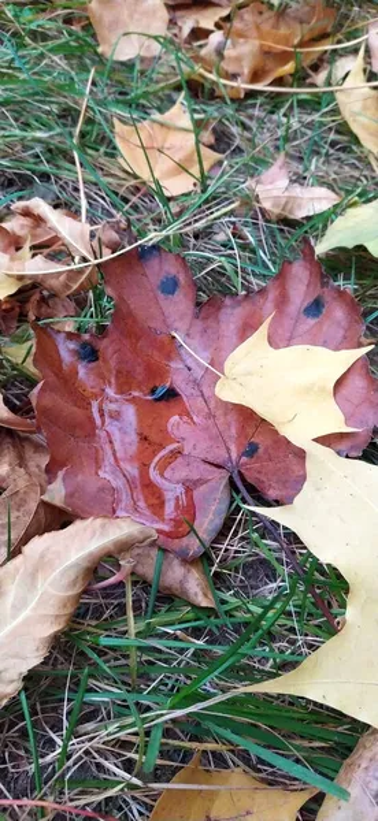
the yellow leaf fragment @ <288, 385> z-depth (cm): 45
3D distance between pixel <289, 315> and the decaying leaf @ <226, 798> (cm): 20
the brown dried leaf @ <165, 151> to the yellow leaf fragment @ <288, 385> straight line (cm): 21
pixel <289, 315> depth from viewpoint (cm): 47
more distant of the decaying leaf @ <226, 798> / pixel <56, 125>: pixel <56, 125>
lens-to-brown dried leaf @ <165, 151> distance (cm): 60
